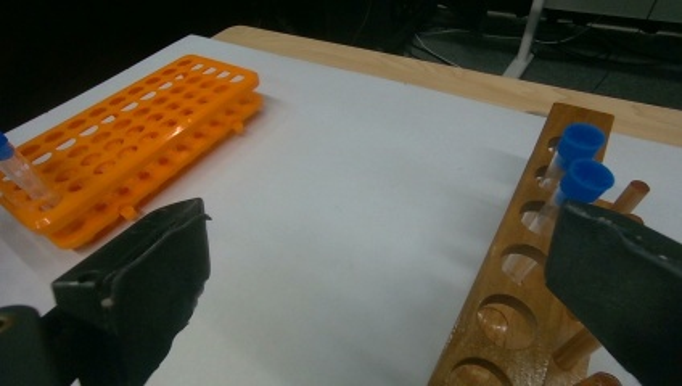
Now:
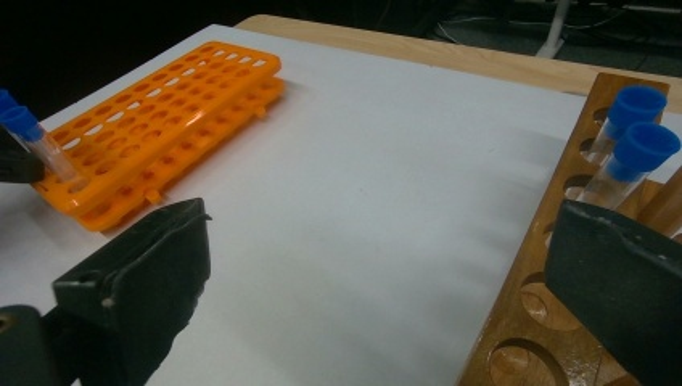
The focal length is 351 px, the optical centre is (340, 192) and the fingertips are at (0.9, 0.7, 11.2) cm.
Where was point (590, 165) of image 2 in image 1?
[543, 191]
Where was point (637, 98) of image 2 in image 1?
[581, 136]
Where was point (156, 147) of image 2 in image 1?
[133, 162]
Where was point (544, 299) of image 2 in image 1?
[505, 315]
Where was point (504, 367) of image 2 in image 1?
[467, 380]
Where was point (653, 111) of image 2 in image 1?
[594, 148]
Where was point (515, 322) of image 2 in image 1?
[472, 342]
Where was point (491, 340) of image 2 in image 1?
[450, 359]
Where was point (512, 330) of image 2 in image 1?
[469, 349]
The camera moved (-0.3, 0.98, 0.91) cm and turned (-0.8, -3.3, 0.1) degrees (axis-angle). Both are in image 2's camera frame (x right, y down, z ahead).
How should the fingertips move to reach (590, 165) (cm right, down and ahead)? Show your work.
Same point in image 1: (543, 191)
Lens distortion: small
Corrected for the turn = (543, 191) rotated by (0.8, 3.3, -0.1) degrees = (571, 186)
Parallax in y = 186 − 165 = 21 px
Pixels from centre = 186 − 192 = -6 px
Depth = (focal length × move down − pixels from centre × move ahead) / parallax = (351 × 0.98 − (-6) × 0.91) / 21 = (343.98 − (-5.46)) / 21 = 349.44 / 21 = 16.6 cm
Right of the camera ≈ 12.0 cm
Down from the camera ≈ -1.3 cm
Offset = (right, down, depth) − fingertips = (12.0, -1.3, 16.6) − (0.9, 0.7, 11.2) = (11.1, -2.0, 5.4) cm
Between the fingers? no
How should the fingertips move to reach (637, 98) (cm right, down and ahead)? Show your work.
Same point in image 1: (581, 136)
Lens distortion: small
Corrected for the turn = (581, 136) rotated by (0.8, 3.3, -0.1) degrees = (613, 128)
Parallax in y = 128 − 98 = 30 px
Pixels from centre = 128 − 192 = -64 px
Depth = (focal length × move down − pixels from centre × move ahead) / parallax = (351 × 0.98 − (-64) × 0.91) / 30 = (343.98 − (-58.24)) / 30 = 402.22 / 30 = 13.4 cm
Right of the camera ≈ 11.5 cm
Down from the camera ≈ -3.6 cm
Offset = (right, down, depth) − fingertips = (11.5, -3.6, 13.4) − (0.9, 0.7, 11.2) = (10.6, -4.3, 2.2) cm
Between the fingers? no
